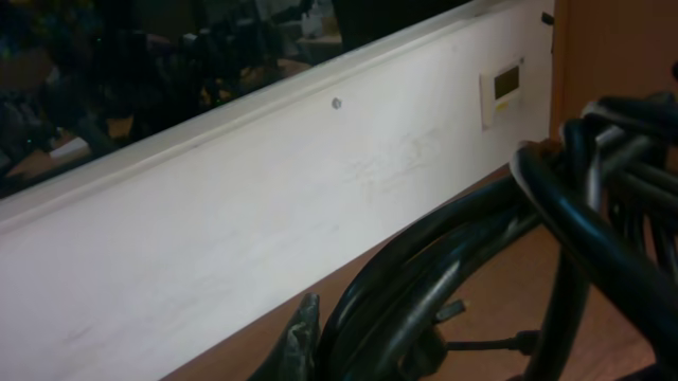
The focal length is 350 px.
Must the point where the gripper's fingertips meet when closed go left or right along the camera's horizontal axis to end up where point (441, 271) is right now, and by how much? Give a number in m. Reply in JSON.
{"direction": "right", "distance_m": 0.022}

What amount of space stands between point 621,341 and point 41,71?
878mm

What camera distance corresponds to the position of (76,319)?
51.2 centimetres

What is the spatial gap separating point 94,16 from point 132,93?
0.109 metres

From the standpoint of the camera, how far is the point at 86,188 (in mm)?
460

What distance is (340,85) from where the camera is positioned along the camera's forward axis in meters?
0.585

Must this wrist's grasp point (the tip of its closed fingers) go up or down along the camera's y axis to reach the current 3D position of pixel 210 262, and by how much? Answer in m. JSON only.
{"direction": "down", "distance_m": 0.089}

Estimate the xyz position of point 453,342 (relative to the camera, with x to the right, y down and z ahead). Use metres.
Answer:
(0.177, 0.235, 0.531)

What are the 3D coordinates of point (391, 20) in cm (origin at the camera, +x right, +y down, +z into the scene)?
(10.1, -33.4, 66.9)

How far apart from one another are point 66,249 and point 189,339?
0.260m

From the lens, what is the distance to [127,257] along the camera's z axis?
516 millimetres

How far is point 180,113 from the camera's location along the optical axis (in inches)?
22.11

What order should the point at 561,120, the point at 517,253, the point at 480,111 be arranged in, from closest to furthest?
the point at 517,253 → the point at 480,111 → the point at 561,120

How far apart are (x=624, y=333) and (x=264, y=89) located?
650 millimetres

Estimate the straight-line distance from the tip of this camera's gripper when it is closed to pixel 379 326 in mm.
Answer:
30

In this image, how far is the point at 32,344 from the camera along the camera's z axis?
49.5 cm

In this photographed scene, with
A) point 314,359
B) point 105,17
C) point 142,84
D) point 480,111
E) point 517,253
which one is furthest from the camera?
point 480,111

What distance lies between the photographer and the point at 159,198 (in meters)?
0.508

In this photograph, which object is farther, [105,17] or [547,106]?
[547,106]

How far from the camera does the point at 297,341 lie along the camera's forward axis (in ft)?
0.218

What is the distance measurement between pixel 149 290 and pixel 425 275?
595 mm

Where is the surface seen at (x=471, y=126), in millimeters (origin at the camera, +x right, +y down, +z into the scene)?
(298, -146, 773)

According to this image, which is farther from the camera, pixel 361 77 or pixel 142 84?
pixel 361 77

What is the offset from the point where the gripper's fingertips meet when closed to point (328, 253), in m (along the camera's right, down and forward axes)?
(-0.021, 0.093, 0.608)

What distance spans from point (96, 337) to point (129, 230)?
0.190 m

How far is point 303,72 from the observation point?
1.977 ft

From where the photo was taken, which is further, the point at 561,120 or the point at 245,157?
the point at 561,120
